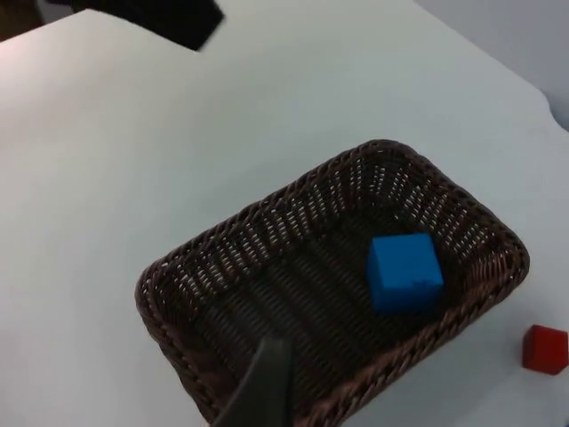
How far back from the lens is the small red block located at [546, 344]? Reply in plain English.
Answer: Estimated at 0.455 metres.
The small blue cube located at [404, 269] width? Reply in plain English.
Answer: 0.064 metres, roughly.
